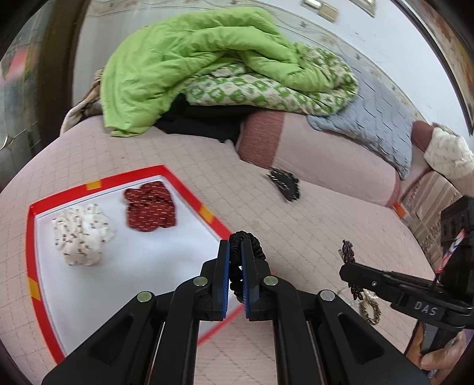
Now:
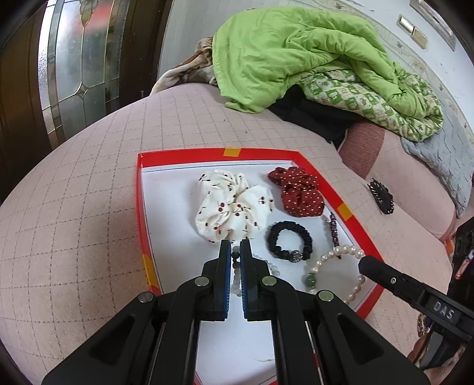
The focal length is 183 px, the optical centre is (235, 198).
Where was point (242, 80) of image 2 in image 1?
[121, 106]
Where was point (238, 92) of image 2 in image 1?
[120, 119]
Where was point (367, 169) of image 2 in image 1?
[270, 158]
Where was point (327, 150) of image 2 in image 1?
[216, 151]
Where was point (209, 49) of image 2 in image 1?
[99, 81]
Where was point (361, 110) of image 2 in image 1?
[250, 99]
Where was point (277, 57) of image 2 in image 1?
[150, 74]
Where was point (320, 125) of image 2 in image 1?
[211, 127]
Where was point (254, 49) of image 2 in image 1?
[132, 72]
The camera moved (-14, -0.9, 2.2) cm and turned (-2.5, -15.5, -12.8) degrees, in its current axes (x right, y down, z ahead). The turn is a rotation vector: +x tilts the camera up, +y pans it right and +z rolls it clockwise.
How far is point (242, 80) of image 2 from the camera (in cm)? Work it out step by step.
Match in image 1: (121, 106)
Lens distortion: too large to triangulate
Depth by eye ≈ 36.8 cm
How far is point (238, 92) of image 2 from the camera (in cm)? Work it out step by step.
Match in image 1: (120, 119)
Lens distortion: too large to triangulate
Depth by eye ≈ 37.7 cm
